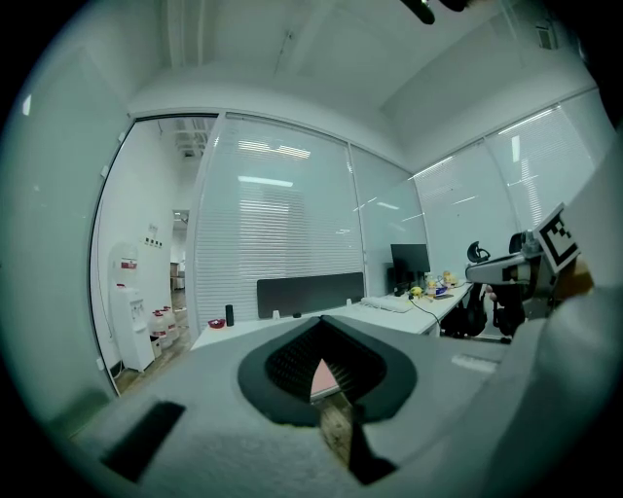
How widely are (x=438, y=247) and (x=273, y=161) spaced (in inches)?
86.08

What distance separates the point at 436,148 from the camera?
153.2 centimetres

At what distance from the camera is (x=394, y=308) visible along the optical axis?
82.3cm

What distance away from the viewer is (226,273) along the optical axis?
79.3 cm

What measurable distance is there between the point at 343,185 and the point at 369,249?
0.627m

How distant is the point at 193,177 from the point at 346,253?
325.9cm

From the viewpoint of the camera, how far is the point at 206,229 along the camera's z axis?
776 mm

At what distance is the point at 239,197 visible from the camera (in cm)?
88.7

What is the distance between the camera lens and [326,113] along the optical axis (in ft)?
4.487

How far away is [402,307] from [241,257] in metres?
1.041

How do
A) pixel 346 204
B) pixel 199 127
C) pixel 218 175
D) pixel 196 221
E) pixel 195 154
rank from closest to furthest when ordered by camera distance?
1. pixel 196 221
2. pixel 218 175
3. pixel 346 204
4. pixel 199 127
5. pixel 195 154

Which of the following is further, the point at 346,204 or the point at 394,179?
the point at 394,179

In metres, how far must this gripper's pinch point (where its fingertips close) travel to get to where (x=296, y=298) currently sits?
0.860

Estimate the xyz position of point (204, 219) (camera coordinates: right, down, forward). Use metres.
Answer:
(-0.693, -0.163, 0.777)

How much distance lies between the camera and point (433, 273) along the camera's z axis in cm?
169.6

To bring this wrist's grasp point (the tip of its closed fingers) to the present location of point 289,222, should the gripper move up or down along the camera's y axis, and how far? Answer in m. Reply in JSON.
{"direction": "up", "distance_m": 0.217}

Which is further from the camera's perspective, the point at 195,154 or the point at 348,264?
the point at 195,154

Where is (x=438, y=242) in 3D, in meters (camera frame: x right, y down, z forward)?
(1.645, -0.039, 1.659)

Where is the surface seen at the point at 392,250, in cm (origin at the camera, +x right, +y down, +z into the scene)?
(65.8, 4.2, 119.4)

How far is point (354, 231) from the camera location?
1.236m

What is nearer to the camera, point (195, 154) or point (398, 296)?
point (398, 296)

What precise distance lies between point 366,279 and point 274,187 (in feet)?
3.402

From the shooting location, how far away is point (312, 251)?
1049 millimetres

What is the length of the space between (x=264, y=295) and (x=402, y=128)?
313.8 cm

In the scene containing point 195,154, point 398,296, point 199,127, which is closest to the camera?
point 398,296

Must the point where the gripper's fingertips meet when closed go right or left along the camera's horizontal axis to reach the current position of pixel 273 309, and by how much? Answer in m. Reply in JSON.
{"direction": "left", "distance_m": 0.276}

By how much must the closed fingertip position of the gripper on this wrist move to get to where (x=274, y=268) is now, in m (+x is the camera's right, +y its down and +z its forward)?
(-0.283, 0.097, 0.809)
